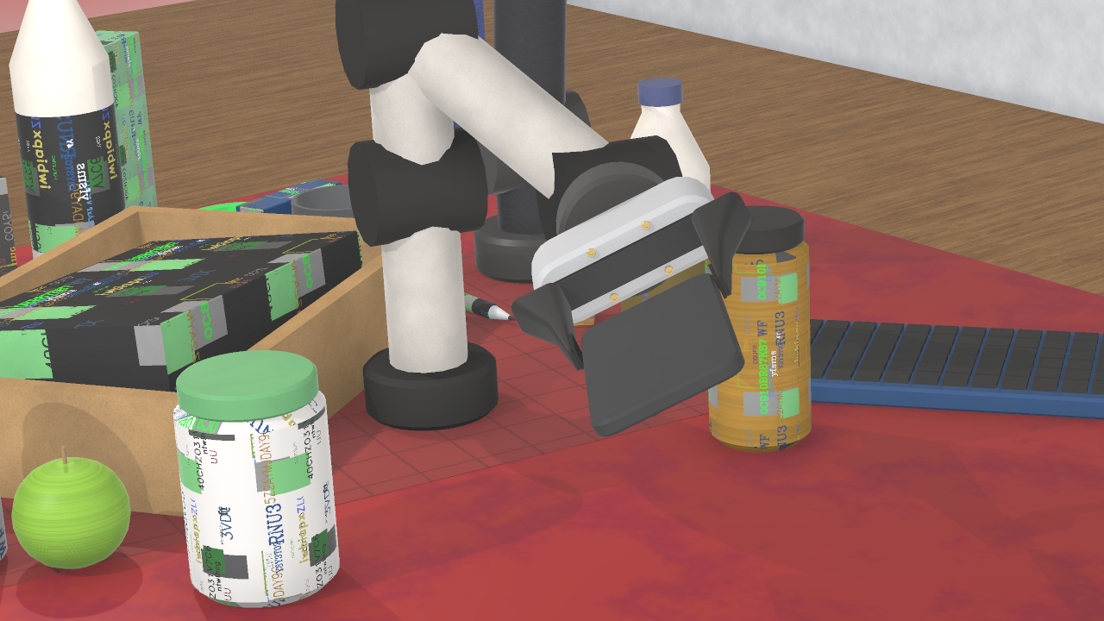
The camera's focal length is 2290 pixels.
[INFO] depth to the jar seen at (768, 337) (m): 1.4
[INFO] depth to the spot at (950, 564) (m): 1.3
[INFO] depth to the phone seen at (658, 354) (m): 1.1
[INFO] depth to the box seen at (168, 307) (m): 1.4
